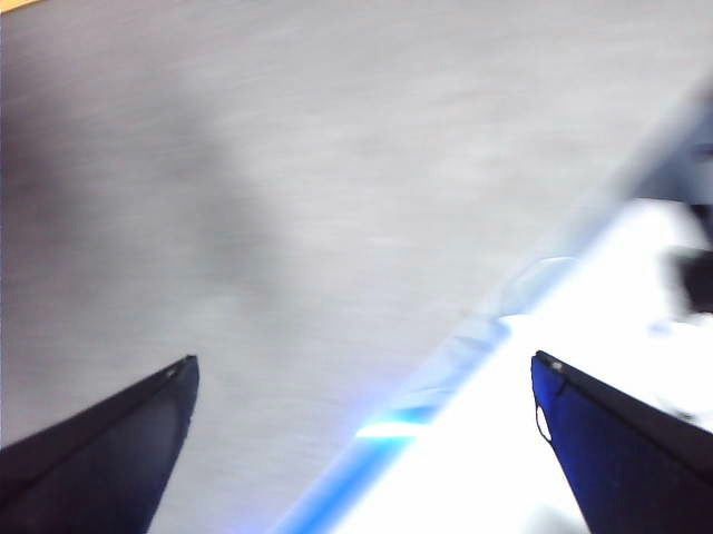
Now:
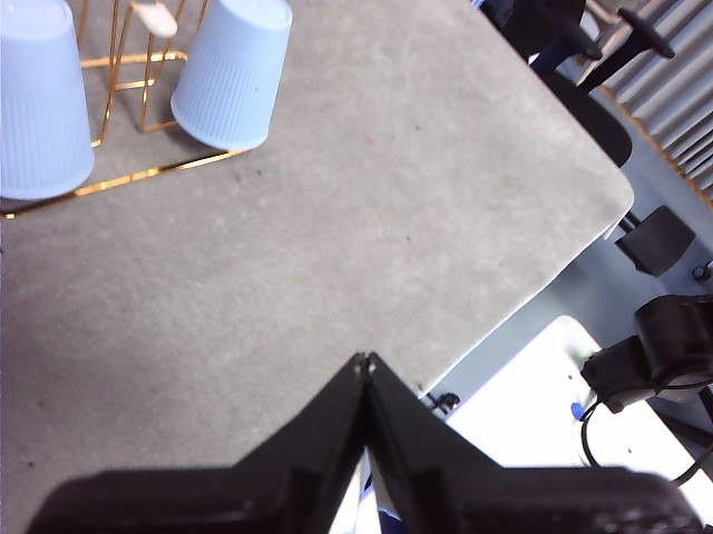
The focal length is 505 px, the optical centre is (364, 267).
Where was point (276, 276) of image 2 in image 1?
[294, 169]
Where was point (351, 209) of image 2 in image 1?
[401, 50]
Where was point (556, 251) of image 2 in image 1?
[661, 110]
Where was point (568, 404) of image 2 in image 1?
[651, 322]
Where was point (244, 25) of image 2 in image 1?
out of view
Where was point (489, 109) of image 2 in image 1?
out of view
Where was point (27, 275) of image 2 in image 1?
out of view
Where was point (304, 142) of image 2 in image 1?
out of view
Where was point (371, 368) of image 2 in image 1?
on the gripper
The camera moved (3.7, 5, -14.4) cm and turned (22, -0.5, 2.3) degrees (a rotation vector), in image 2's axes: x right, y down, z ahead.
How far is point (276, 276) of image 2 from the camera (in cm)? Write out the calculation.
In image 1: (294, 169)
Lens distortion: small
With the camera's turn undone = (294, 169) rotated by (-22, 0.5, -2.3) degrees = (299, 368)
Shift in y = 368 - 276 = 92 px
Pixels from centre = 368 - 267 = 101 px
Depth = (focal length · move down - pixels from centre · move ahead) / shift = (505 · 5 - 101 · (-14.4)) / 92 = (2525 - (-1454.4)) / 92 = 3979.4 / 92 = 43.3 cm
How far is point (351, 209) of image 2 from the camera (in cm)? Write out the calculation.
In image 1: (401, 50)
Lens distortion: small
With the camera's turn undone = (401, 50) rotated by (-22, 0.5, -2.3) degrees = (398, 255)
Shift in x = 398 - 351 = 47 px
Pixels from centre = 398 - 364 = 34 px
Depth = (focal length · move right - pixels from centre · move ahead) / shift = (505 · 3.7 - 34 · (-14.4)) / 47 = (1868.5 - (-489.6)) / 47 = 2358.1 / 47 = 50.2 cm
